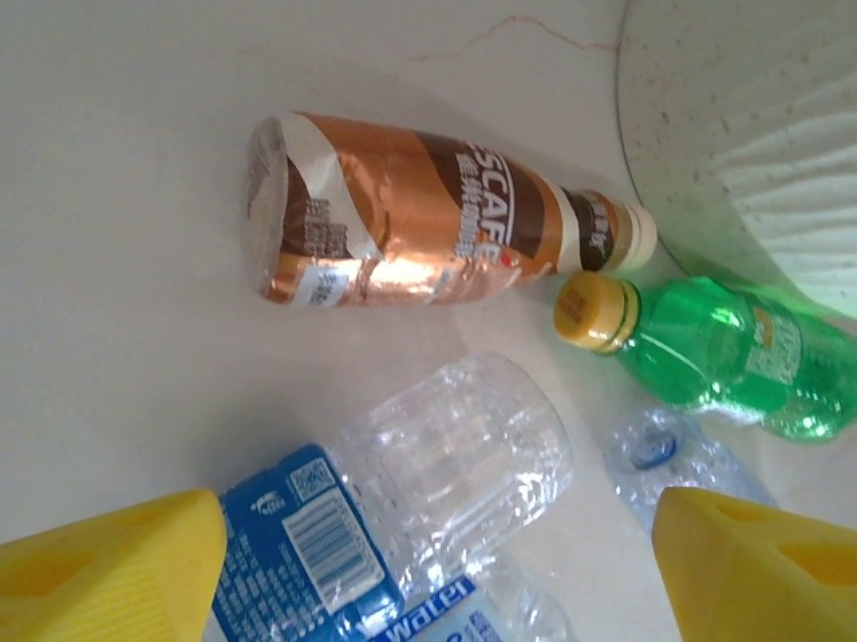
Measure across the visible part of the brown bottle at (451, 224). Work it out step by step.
True span ≈ 5.2 cm
Edges: (449, 303), (454, 140)
Span in the image = √((454 − 449)² + (303 − 140)²) = 163 px
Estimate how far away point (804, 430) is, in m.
0.235
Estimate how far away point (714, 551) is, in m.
0.075
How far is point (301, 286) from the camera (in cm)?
14.9
